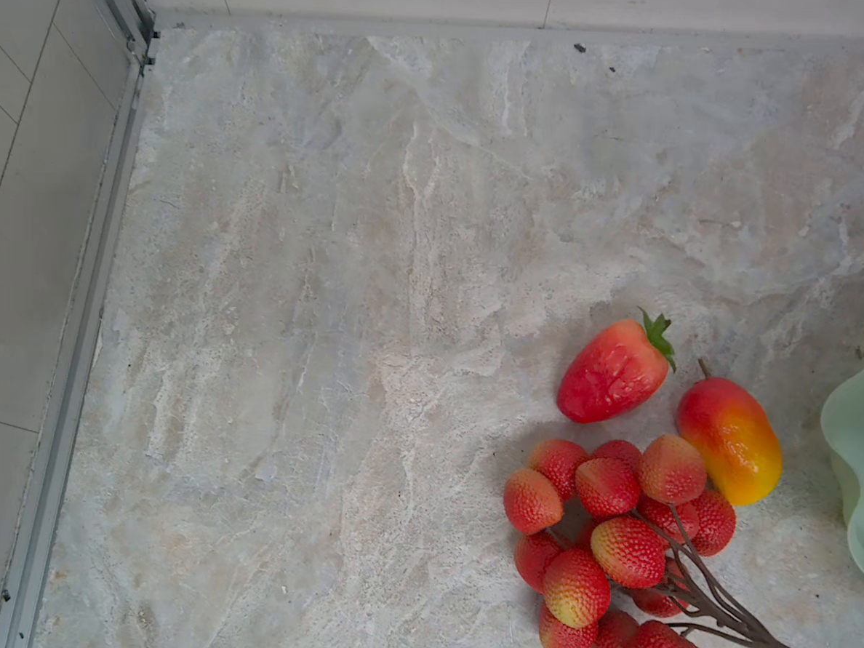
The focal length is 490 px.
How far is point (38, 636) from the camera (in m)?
0.331
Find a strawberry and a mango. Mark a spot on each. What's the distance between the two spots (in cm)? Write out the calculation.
Strawberry: pixel (620, 366), depth ~ 32.9 cm
Mango: pixel (722, 421), depth ~ 31.8 cm
Difference across the image ~ 7.1 cm
Depth difference = 32.9 - 31.8 = 1.1 cm
Straight-line distance = sqrt(difference across the image**2 + depth difference**2) = sqrt(7.1**2 + 1.1**2) = 7.2 cm
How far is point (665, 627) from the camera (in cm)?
30.3
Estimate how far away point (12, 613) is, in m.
0.350
